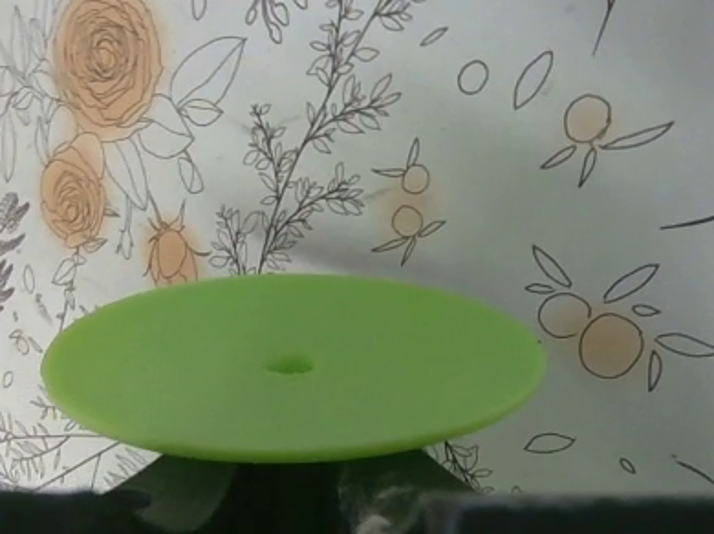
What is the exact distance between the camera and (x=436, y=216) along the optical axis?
0.149m

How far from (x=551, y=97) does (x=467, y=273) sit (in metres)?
0.037

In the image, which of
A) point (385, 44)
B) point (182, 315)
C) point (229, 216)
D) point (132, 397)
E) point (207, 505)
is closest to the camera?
point (207, 505)

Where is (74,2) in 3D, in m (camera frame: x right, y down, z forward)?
(-0.074, -0.069, 0.183)

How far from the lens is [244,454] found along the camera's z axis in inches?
3.41

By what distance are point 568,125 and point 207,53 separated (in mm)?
84

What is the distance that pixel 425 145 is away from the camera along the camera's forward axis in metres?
0.147

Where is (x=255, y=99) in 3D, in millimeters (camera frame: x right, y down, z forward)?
(-23, -38, 164)

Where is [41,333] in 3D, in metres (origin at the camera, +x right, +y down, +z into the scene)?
(-0.098, 0.021, 0.215)

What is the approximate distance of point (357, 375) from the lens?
10.6cm

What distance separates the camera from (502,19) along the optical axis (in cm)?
13.6

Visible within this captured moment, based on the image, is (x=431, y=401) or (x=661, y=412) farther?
(x=661, y=412)

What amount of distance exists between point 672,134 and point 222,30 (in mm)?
98

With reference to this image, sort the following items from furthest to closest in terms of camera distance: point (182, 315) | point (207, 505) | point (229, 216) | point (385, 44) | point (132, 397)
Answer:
point (229, 216) > point (385, 44) > point (182, 315) > point (132, 397) > point (207, 505)

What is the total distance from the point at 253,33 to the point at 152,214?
0.055m

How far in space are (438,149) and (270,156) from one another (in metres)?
0.041

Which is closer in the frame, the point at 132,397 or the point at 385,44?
the point at 132,397

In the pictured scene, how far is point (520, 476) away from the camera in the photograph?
0.496ft

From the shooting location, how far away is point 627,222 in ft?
0.435

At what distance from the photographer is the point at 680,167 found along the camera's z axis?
127 mm

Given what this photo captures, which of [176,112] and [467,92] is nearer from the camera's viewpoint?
[467,92]

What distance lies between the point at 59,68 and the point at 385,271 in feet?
0.356

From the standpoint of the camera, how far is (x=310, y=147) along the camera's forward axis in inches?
6.27
